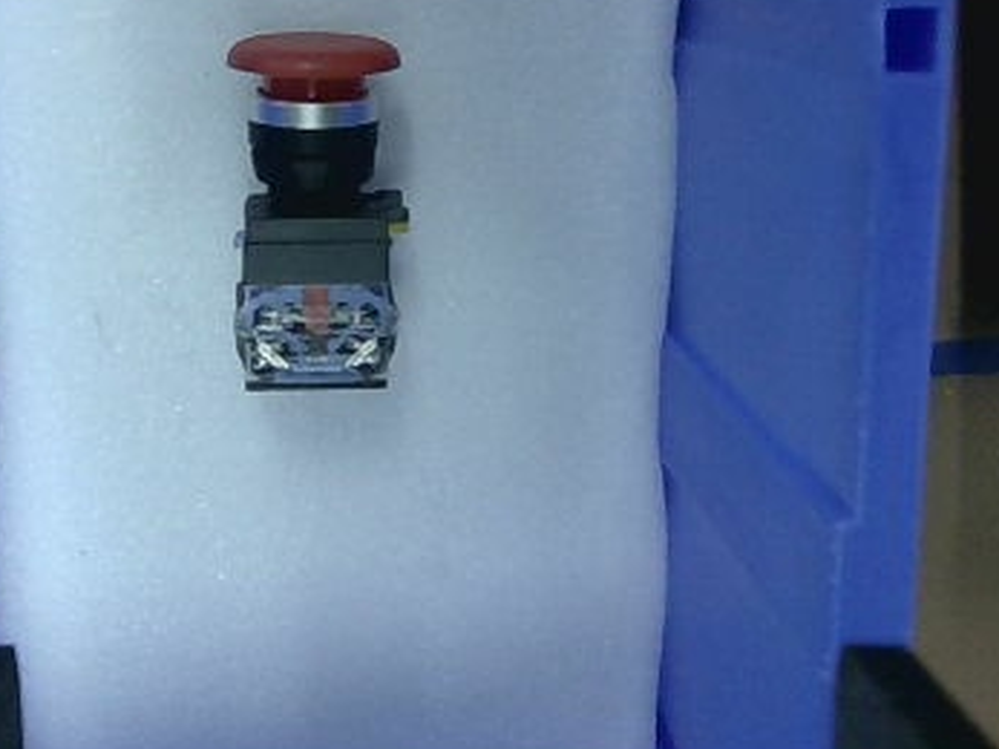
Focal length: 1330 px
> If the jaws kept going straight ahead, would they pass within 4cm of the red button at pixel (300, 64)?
Nope.
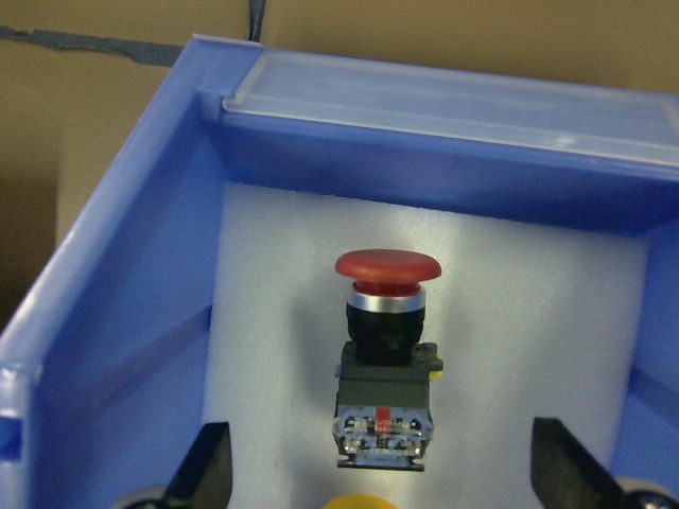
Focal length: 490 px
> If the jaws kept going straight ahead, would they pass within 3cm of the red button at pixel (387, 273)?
Nope.
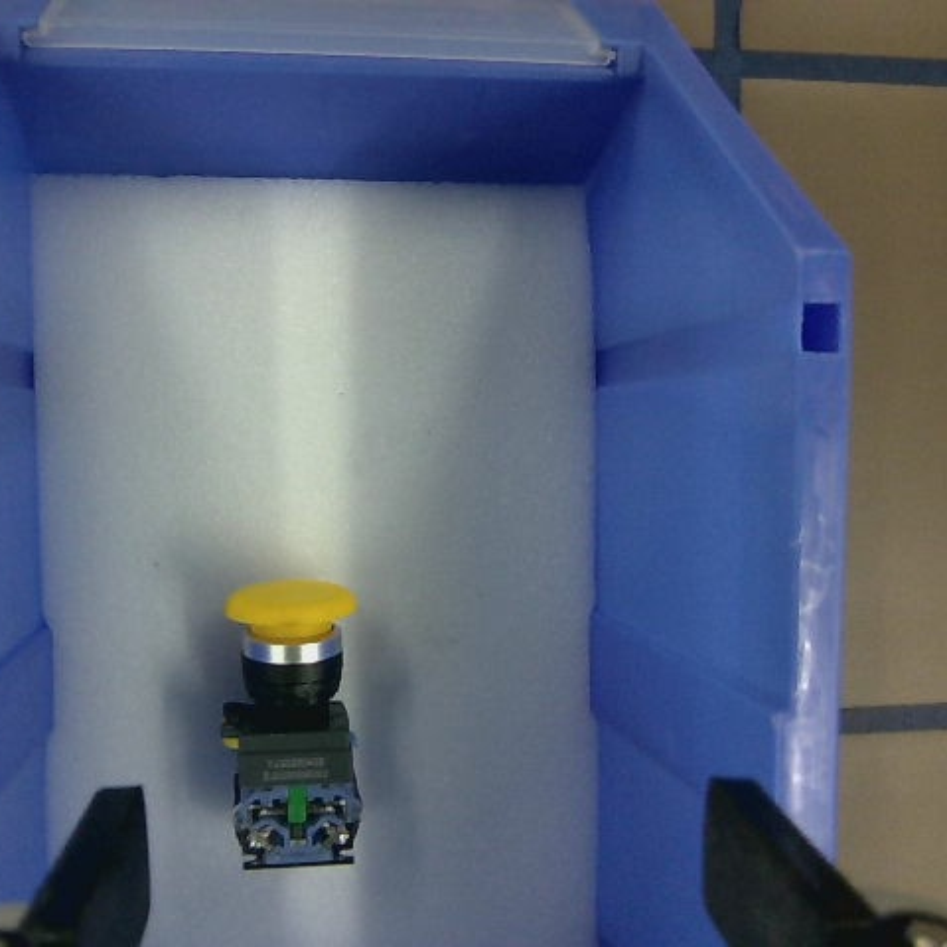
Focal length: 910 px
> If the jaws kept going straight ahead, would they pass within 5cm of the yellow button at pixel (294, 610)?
Yep.
